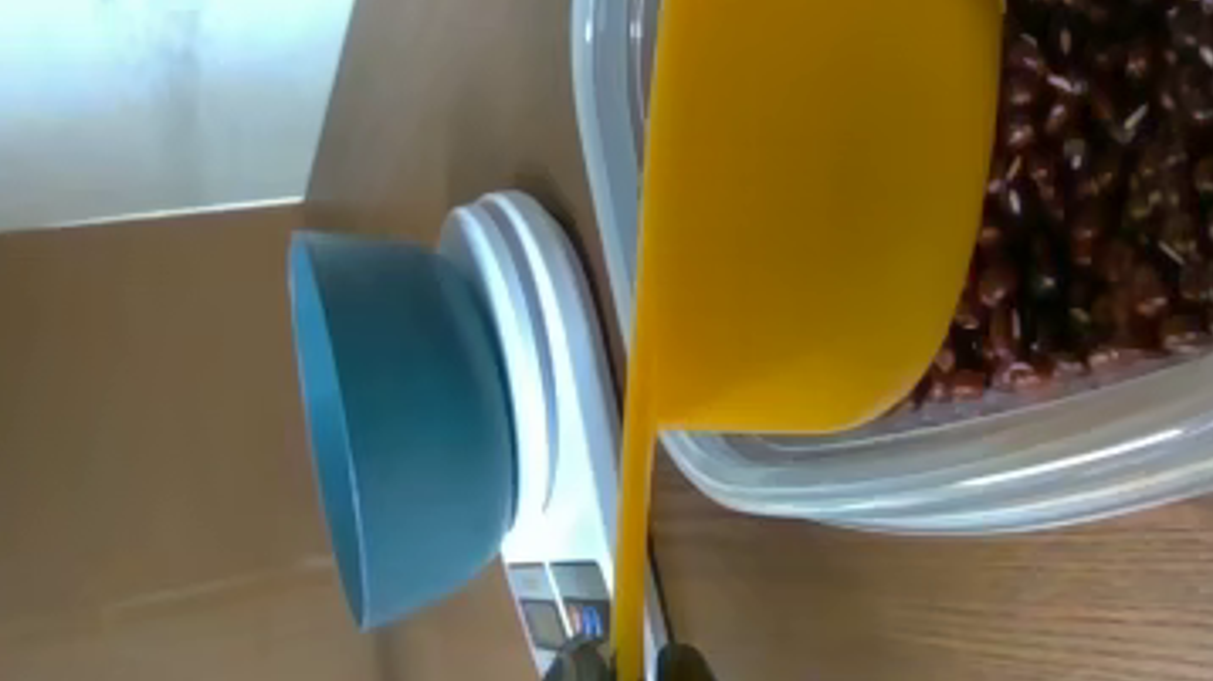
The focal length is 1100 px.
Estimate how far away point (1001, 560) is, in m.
0.237
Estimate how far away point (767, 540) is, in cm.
33.4
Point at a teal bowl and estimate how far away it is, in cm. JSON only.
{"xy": [398, 347], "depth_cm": 40.4}
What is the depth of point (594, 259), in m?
0.440
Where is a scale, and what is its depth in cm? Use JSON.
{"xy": [503, 238], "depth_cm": 44.2}
